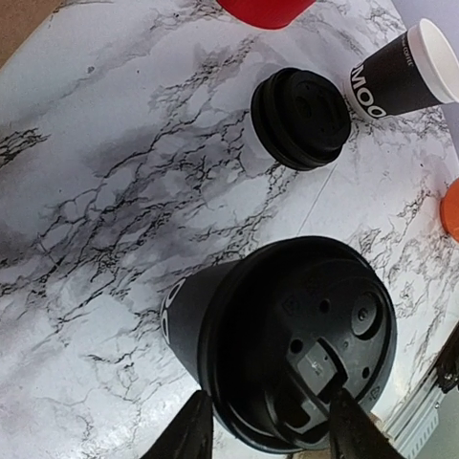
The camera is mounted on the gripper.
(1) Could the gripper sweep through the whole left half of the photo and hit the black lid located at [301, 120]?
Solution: No.
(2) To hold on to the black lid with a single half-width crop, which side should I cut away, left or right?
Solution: Left.
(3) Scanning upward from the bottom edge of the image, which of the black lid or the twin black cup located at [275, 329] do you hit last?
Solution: The black lid.
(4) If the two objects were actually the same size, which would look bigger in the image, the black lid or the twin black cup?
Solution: The twin black cup.
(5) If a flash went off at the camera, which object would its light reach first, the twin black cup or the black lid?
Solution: The twin black cup.
